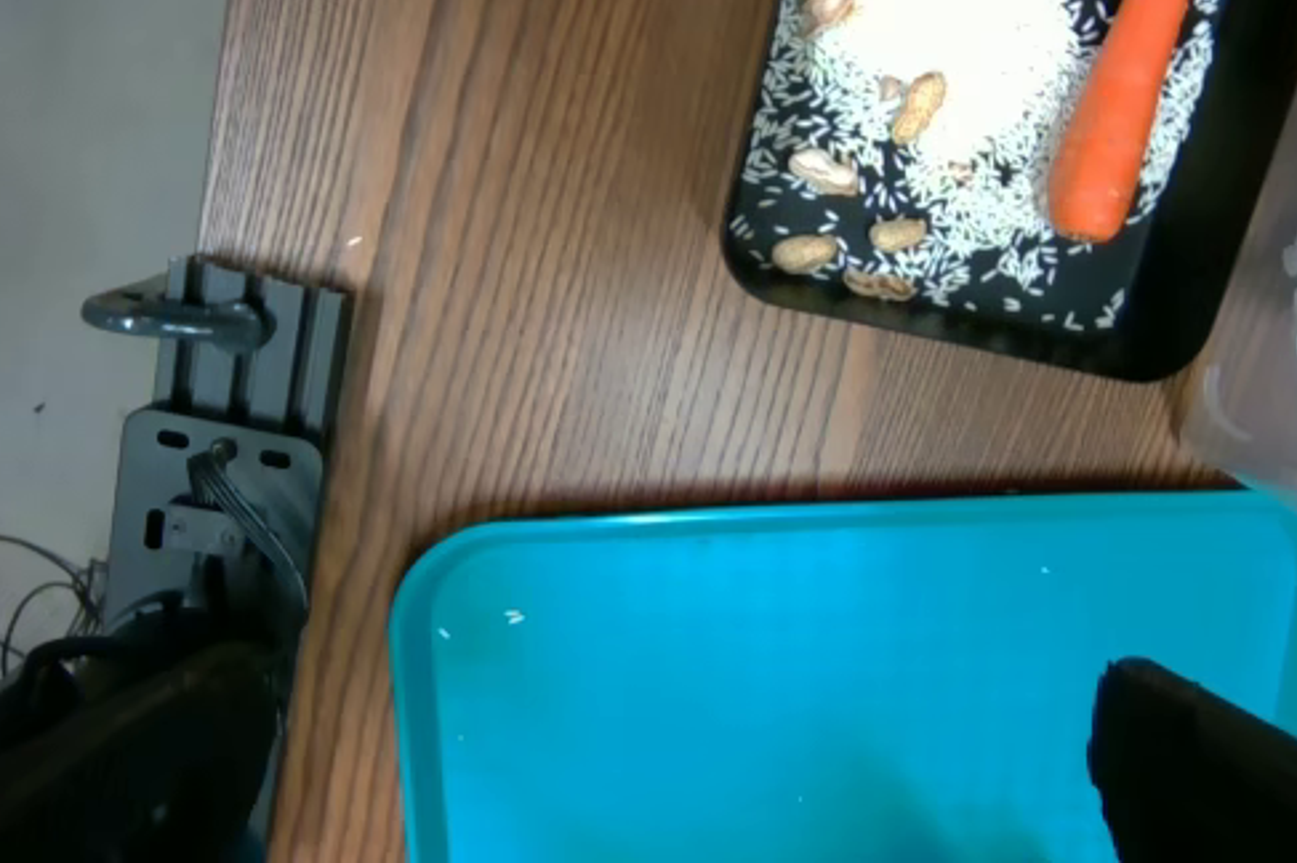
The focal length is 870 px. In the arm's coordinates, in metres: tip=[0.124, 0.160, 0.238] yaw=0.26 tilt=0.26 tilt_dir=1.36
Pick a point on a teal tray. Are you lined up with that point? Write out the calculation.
Teal tray: pixel (749, 685)
Going straight down, the gripper lands at: (607, 329)
Gap right in the image ≈ 0.059 m
Gap up in the image ≈ -0.158 m
Image right, in the arm's axes = (cos(yaw), sin(yaw)) = (cos(0.26), sin(0.26)) = (0.966, 0.257)
Image up, in the arm's axes = (-sin(yaw), cos(yaw)) = (-0.257, 0.966)
Move = gap right * image right + gap up * image up = 0.059 * (0.966, 0.257) + (-0.158) * (-0.257, 0.966) = (0.098, -0.137) m
Goal = tip + move = (0.124, 0.160) + (0.098, -0.137) = (0.222, 0.023) m
Distance to move = sqrt(0.098^2 + (-0.137)^2) = 0.168 m
Lined up (within 0.02 m)? 0.168 >= 0.02, so no
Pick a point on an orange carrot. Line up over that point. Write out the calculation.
Orange carrot: pixel (1098, 161)
Going straight down, the gripper lands at: (607, 329)
Gap right in the image ≈ 0.177 m
Gap up in the image ≈ 0.065 m
Image right, in the arm's axes = (cos(yaw), sin(yaw)) = (cos(0.26), sin(0.26)) = (0.966, 0.257)
Image up, in the arm's axes = (-sin(yaw), cos(yaw)) = (-0.257, 0.966)
Move = gap right * image right + gap up * image up = 0.177 * (0.966, 0.257) + 0.065 * (-0.257, 0.966) = (0.154, 0.108) m
Goal = tip + move = (0.124, 0.160) + (0.154, 0.108) = (0.278, 0.268) m
Distance to move = sqrt(0.154^2 + 0.108^2) = 0.188 m
Lined up to begin with (within 0.02 m)? 0.188 >= 0.02, so no
